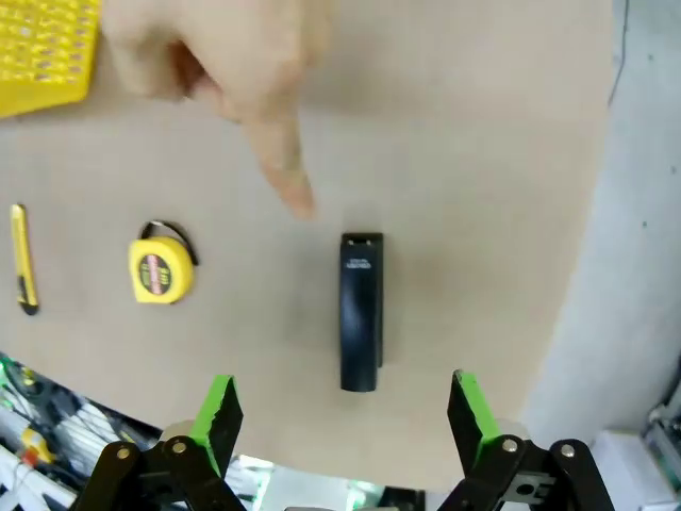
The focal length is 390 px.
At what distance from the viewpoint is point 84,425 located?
65.0 centimetres

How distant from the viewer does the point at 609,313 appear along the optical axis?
1.209 metres

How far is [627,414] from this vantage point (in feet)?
4.372

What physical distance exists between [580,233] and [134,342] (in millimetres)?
438

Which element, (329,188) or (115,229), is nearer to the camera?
(329,188)

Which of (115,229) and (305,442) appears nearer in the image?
(115,229)

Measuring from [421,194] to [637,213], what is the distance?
1284 mm

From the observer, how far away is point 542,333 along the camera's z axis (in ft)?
0.999

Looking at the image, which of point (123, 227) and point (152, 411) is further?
point (152, 411)

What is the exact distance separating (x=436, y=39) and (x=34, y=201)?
0.439 m

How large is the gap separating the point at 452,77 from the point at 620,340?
4.884 ft

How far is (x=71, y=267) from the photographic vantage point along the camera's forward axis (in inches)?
13.90

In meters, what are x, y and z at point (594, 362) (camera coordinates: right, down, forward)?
(1.013, 0.387, 1.281)

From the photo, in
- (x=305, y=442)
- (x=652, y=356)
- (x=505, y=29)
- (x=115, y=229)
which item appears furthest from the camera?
(x=652, y=356)

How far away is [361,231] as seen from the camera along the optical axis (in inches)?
11.77

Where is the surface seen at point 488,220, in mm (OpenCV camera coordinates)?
(114, -34, 282)

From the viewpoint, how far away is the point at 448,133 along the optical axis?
26.8cm

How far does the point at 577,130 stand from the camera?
24.9cm

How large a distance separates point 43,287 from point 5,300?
11.3 cm

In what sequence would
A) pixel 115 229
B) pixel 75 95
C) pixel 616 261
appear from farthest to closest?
pixel 616 261, pixel 115 229, pixel 75 95

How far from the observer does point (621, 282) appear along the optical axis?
1.164 metres

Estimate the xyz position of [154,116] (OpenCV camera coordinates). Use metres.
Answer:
(-0.161, -0.129, 0.293)

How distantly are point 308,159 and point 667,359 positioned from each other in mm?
1806
